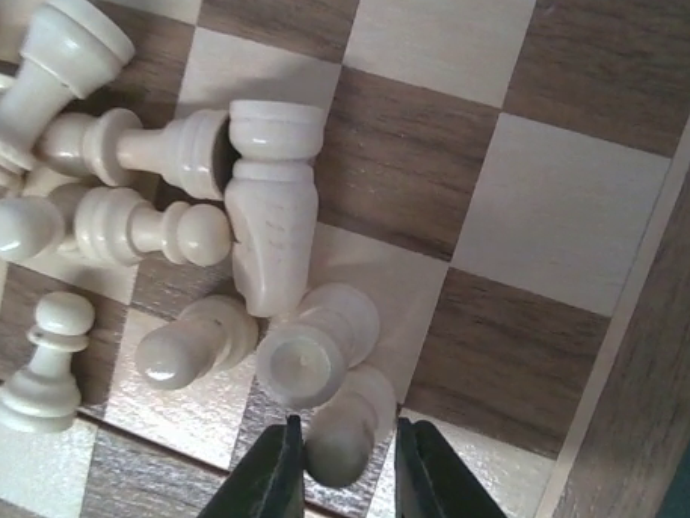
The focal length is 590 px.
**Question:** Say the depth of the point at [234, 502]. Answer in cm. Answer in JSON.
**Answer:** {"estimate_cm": 6.6}

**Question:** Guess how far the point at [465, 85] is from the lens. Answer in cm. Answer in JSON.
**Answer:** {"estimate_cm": 10.7}

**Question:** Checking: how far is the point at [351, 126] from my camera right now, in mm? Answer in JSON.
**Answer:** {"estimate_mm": 112}

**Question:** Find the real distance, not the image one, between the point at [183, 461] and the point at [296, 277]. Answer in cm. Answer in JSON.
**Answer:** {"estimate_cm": 5.4}

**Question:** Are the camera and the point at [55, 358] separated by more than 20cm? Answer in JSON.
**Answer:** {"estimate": false}

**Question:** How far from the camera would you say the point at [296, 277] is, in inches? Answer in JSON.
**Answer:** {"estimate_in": 4.1}

